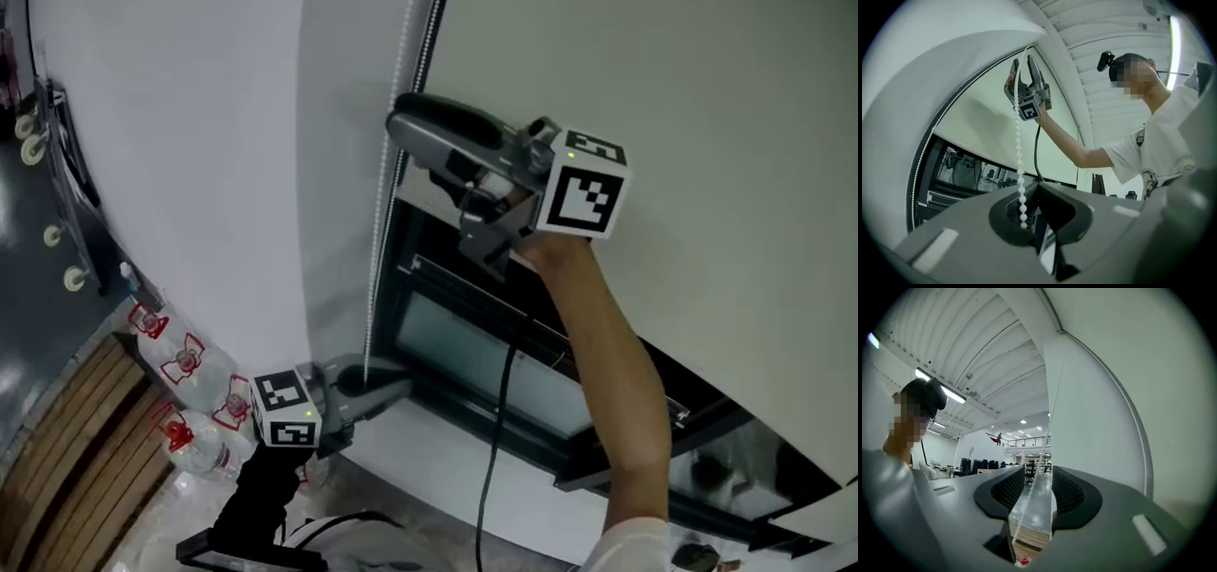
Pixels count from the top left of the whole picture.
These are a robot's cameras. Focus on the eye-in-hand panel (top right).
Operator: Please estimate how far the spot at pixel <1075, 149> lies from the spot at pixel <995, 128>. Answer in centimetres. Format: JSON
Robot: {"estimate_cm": 30.6}
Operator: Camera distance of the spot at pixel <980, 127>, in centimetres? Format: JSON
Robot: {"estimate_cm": 23.7}
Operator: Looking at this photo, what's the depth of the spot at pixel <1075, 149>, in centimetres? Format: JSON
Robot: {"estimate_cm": 31.2}
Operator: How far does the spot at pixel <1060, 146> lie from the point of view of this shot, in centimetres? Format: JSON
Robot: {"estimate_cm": 31.9}
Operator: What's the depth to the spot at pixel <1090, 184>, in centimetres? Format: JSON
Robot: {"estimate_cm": 233.6}
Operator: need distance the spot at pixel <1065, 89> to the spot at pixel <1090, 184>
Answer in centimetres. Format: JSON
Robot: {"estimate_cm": 280.1}
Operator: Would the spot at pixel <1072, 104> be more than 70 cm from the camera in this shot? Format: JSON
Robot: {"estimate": true}
